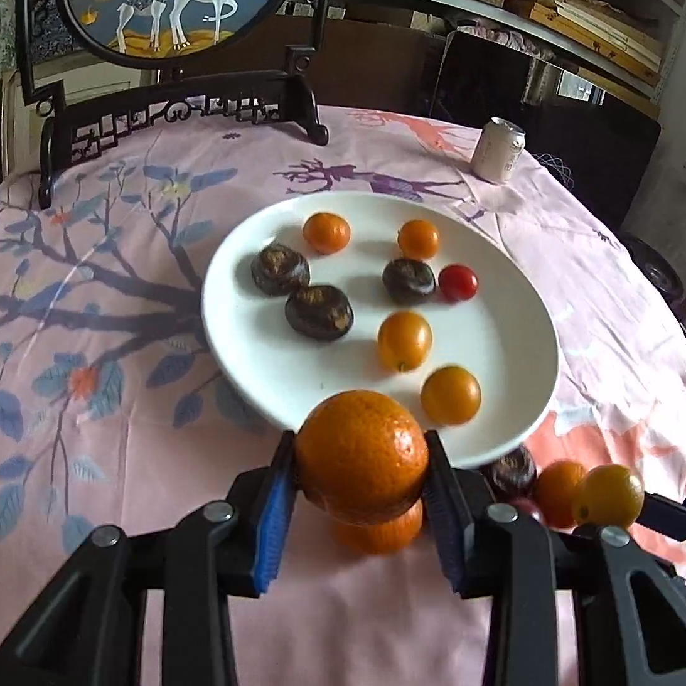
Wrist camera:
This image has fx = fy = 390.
**Say someone nudges the white plate seen at x=503, y=335 straight toward the middle of the picture. Would it slide right or left?**
Left

**If you ran np.fliplr on the photo, which side would the red tomato seen at x=457, y=281 appear on, left or right?**
Left

**To focus on the red tomato seen at x=457, y=281 instead of the mandarin seen at x=359, y=445, should a photographer set the lens farther or nearer?**
Farther

**Splitting the photo down the middle, which half would be safe to throw away if the red tomato seen at x=457, y=281 is needed, right or left?**
Left

